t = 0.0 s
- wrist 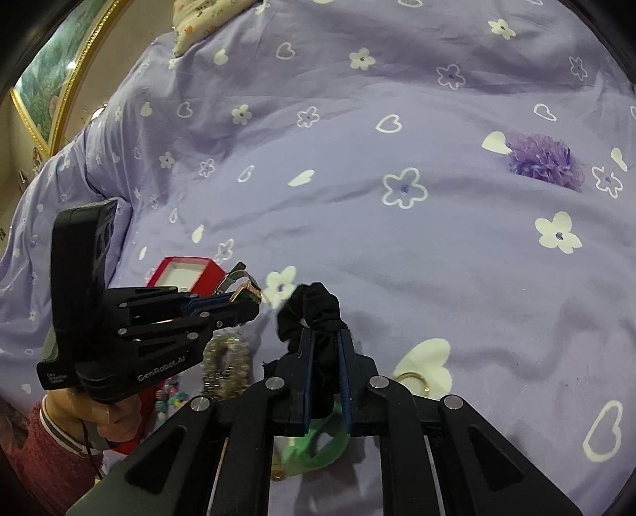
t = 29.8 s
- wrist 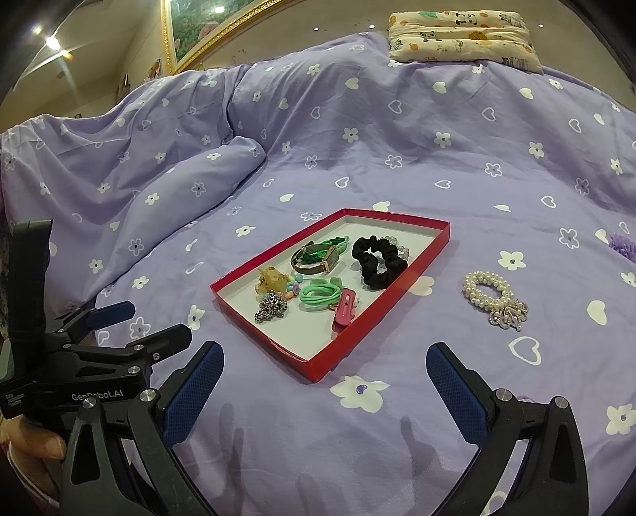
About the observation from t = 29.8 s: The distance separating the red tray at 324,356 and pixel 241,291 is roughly 7.7 inches.
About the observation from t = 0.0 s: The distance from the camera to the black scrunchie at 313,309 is 5.1 inches.
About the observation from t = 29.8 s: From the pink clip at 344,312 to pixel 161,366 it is 8.6 inches.
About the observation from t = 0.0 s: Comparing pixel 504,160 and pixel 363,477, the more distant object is pixel 504,160.
